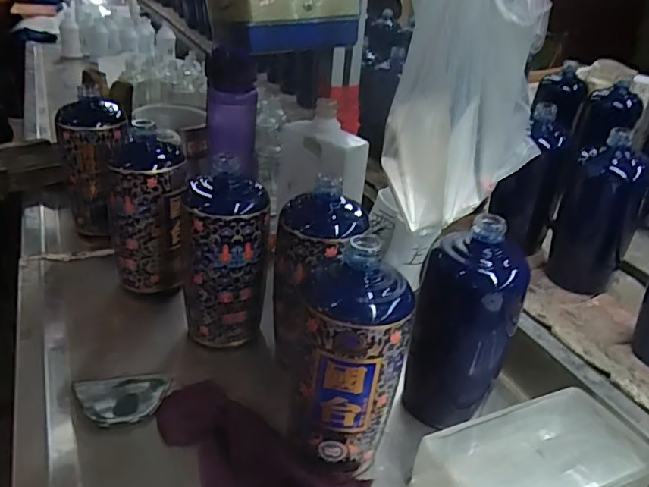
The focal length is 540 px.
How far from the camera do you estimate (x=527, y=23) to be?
0.463 meters

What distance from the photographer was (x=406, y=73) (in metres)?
0.480

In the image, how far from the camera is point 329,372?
1.223 ft

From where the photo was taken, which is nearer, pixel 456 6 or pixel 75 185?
pixel 456 6

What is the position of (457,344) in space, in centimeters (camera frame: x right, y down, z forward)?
(11.4, 8.6, 46.6)

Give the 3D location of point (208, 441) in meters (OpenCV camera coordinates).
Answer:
(-0.096, 0.164, 0.450)

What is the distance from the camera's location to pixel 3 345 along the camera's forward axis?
123.5 cm

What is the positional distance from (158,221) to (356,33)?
0.309m

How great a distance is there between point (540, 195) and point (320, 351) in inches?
17.63

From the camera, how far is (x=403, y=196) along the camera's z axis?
49.5 cm

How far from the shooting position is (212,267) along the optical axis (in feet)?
1.648

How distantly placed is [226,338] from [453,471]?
253 mm

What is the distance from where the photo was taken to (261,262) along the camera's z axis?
1.715ft

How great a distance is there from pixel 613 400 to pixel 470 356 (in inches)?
5.57

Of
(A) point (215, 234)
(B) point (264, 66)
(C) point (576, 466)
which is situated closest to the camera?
(C) point (576, 466)

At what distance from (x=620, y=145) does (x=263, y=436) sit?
47.9 cm

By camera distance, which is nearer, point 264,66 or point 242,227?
point 242,227

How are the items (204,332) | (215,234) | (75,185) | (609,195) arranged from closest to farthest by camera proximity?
(215,234), (204,332), (609,195), (75,185)

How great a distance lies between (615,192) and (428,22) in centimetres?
30.0

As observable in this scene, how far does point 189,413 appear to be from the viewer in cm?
45.8

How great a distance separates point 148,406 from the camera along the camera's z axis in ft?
1.530

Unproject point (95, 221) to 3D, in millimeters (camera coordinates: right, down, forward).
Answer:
(-302, -28, 716)

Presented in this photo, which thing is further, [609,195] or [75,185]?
[75,185]
